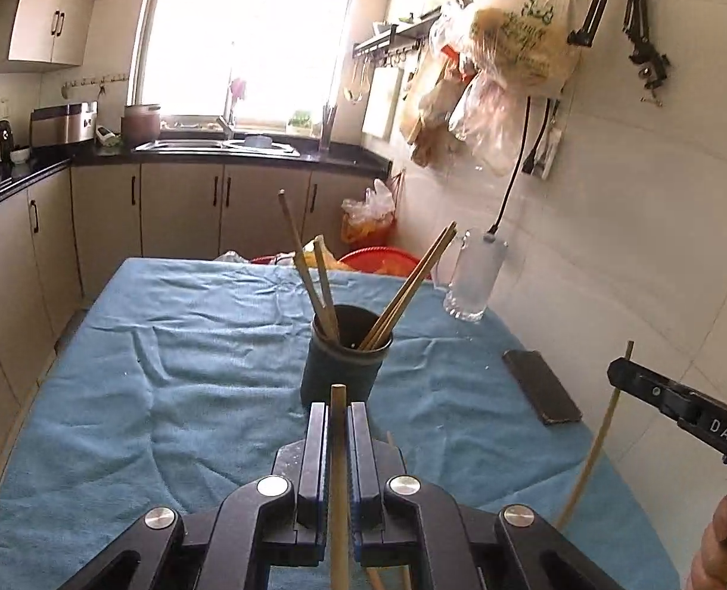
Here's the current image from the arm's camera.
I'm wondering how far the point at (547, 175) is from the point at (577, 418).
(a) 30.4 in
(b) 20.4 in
b
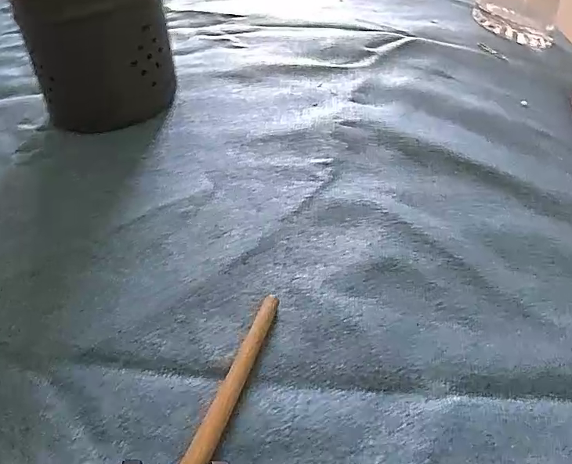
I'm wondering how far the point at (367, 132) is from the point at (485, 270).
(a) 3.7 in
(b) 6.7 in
a
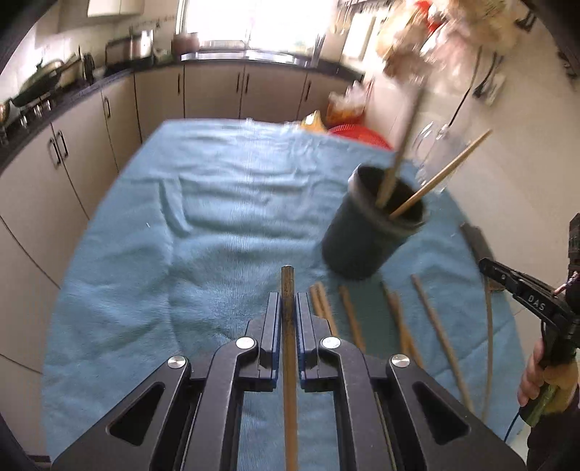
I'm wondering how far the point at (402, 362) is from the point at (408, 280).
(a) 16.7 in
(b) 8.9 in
b
